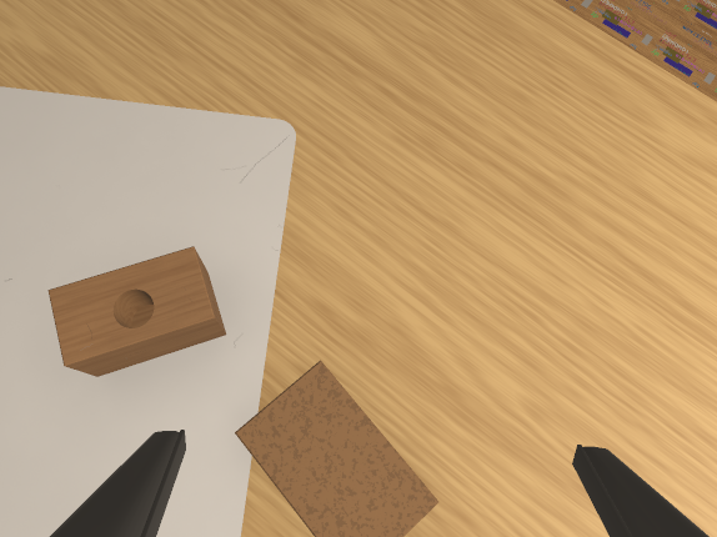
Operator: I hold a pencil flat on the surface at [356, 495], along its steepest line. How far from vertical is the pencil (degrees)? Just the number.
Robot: 90
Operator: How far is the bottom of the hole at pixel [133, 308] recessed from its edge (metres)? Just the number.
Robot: 0.030
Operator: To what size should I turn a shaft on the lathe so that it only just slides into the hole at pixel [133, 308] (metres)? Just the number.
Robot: 0.018
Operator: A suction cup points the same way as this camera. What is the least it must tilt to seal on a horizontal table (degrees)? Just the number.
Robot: 18
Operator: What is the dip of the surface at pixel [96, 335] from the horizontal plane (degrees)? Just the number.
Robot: 0
